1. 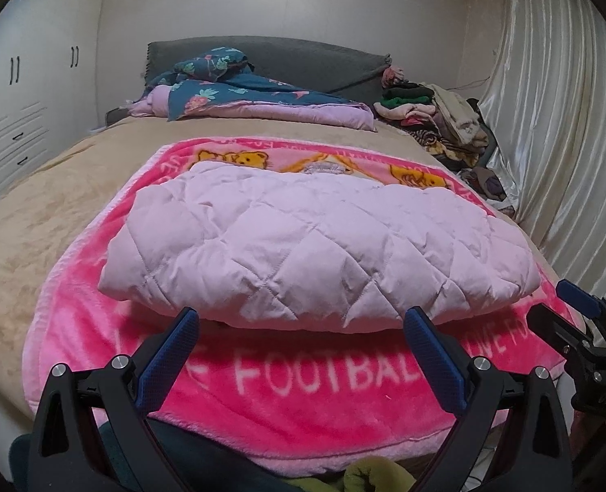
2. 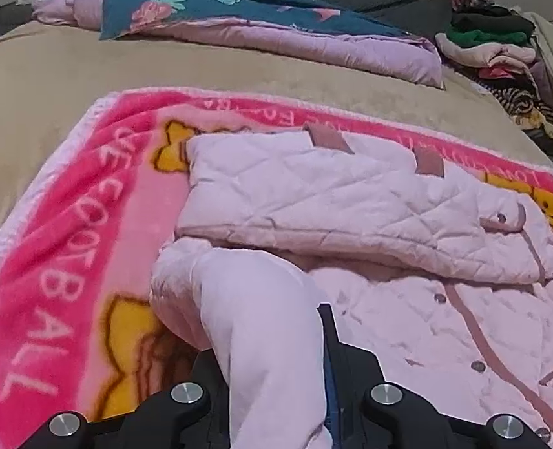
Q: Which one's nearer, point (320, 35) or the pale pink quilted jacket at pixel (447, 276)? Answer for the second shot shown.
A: The pale pink quilted jacket at pixel (447, 276)
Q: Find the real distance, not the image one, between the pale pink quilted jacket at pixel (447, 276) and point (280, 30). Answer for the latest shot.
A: Roughly 1075 millimetres
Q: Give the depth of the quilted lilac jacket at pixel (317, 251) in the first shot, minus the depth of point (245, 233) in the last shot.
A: -153 millimetres
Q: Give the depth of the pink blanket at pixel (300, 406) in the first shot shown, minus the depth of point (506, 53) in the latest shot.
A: -1291 millimetres
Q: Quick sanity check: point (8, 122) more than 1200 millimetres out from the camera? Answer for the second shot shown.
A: No
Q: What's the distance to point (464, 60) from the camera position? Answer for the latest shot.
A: Roughly 1670 millimetres
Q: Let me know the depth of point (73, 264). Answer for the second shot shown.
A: Roughly 349 millimetres
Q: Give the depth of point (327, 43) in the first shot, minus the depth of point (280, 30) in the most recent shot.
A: 529 millimetres
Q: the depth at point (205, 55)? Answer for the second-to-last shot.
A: Roughly 1244 millimetres
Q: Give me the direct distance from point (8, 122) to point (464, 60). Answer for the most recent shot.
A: Roughly 1880 millimetres
